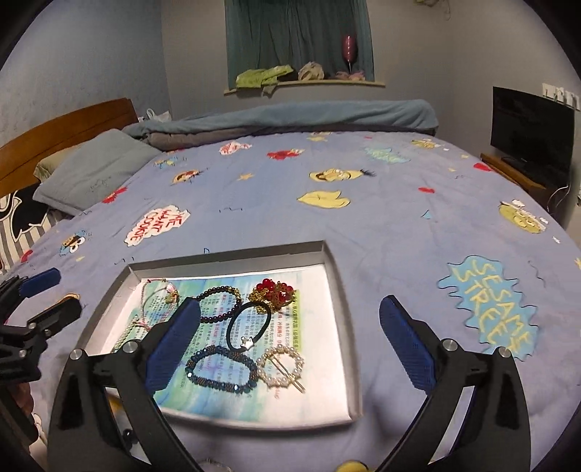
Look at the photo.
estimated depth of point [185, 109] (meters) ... 1.97
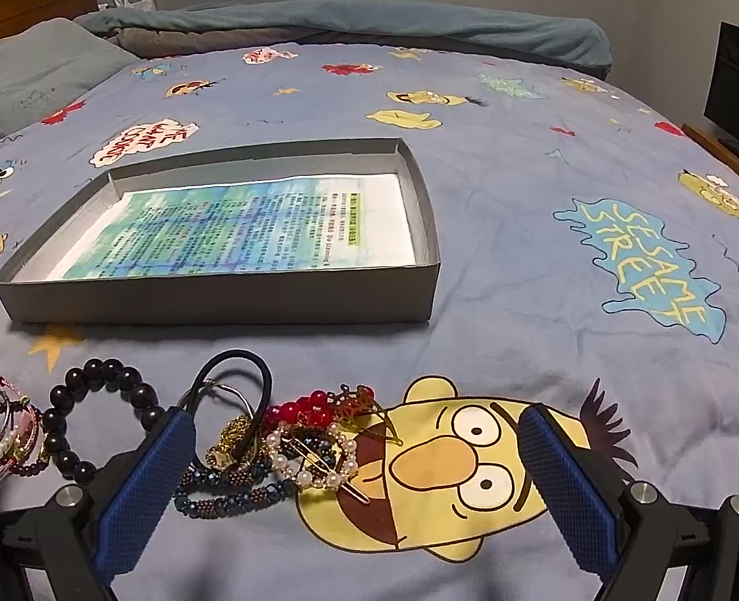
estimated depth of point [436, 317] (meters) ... 0.21
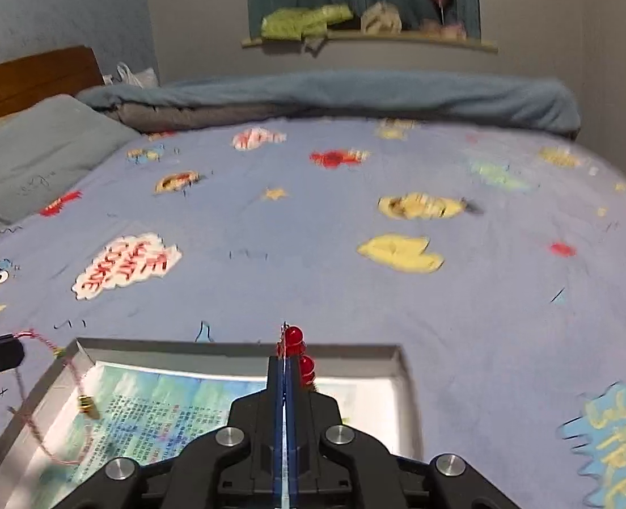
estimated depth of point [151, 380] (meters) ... 0.26
